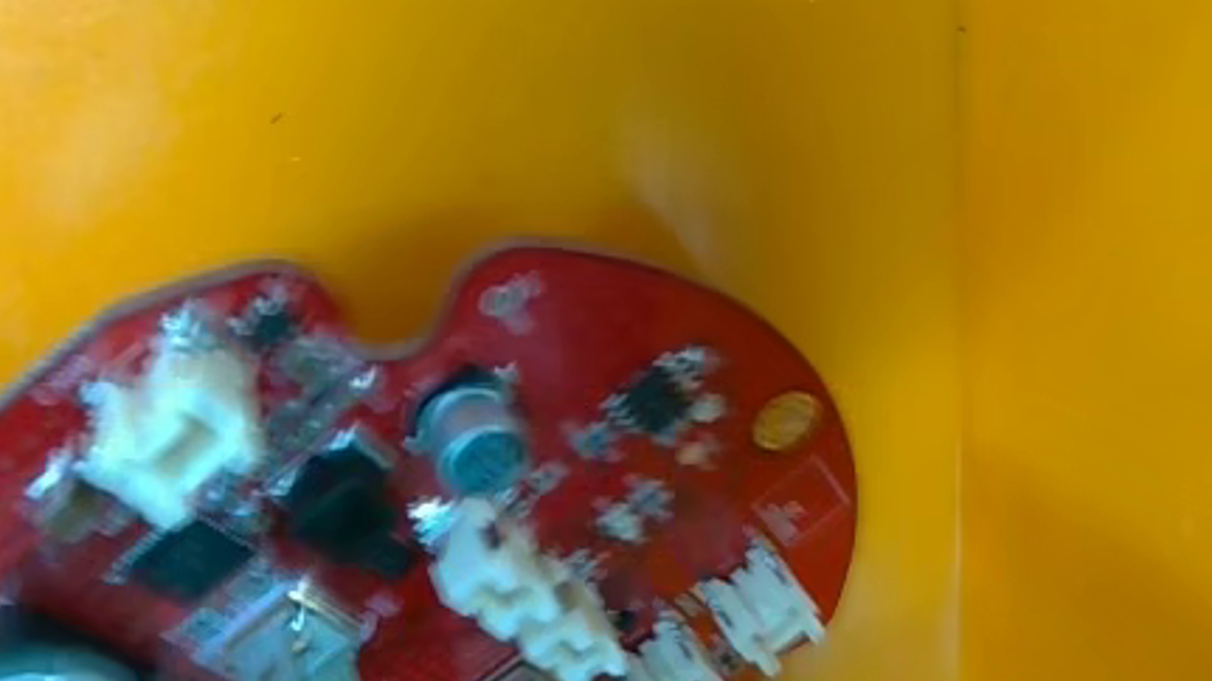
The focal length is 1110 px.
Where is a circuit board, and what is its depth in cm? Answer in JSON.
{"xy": [307, 659], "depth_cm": 8.9}
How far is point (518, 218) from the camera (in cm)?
9.6
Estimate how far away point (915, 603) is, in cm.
12.5
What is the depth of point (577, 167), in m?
0.096
